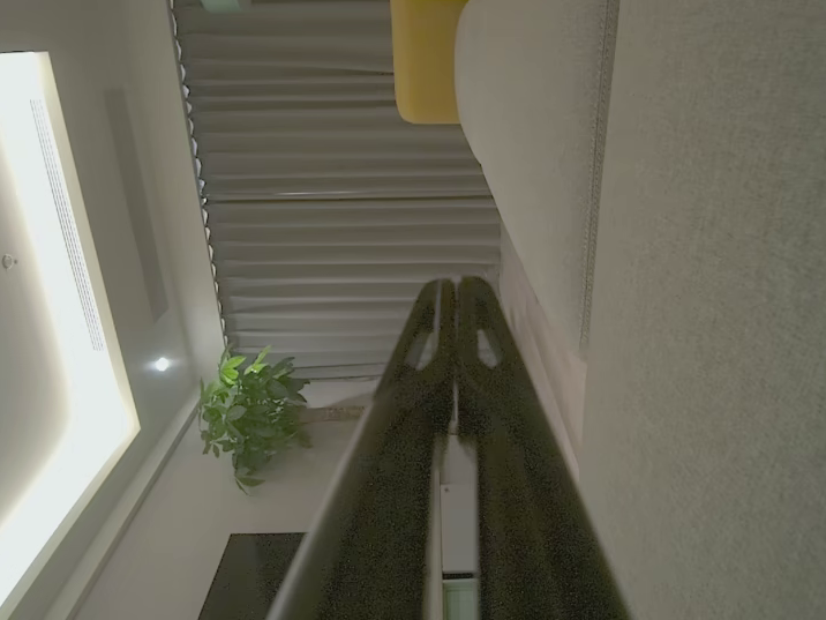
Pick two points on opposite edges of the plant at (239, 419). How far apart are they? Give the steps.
True size ≈ 66.4 cm
Edge pixels: (205, 447), (295, 377)
Size in pixels = √((295 - 205)² + (447 - 377)²) = 114 px
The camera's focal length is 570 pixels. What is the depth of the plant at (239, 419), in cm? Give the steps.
Depth = focal length · true size / size in pixels = 570 · 66.4 / 114 = 332.0 cm
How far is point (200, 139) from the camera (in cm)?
376.1
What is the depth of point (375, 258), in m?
4.05
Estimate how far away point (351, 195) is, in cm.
389.8
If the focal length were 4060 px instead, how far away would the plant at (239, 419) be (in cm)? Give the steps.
Depth = focal length · true size / size in pixels = 4060 · 66.4 / 114 = 2364.8 cm
